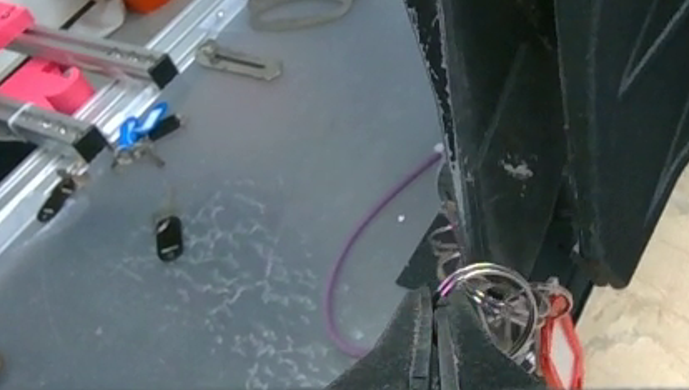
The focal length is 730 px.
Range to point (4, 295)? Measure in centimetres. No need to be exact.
67 centimetres
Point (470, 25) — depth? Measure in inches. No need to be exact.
6 inches
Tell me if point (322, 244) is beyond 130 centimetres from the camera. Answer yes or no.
no
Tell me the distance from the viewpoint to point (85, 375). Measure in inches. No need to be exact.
23 inches
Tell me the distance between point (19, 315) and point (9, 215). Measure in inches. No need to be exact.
5 inches
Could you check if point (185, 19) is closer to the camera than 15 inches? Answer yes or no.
no
